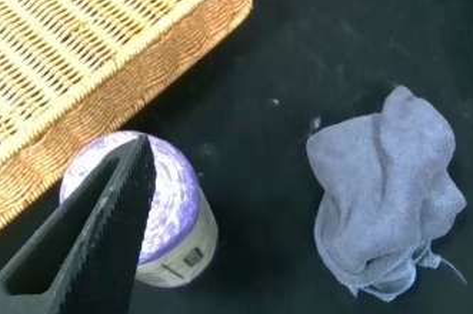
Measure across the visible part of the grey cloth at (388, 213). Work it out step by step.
Physical span ≈ 11.9 cm
Opposite edges: (372, 113), (402, 293)
Apparent span = √((402 - 372)² + (293 - 113)²) = 182 px
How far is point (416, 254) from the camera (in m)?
0.307
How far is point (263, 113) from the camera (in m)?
0.344
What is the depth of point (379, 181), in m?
0.278
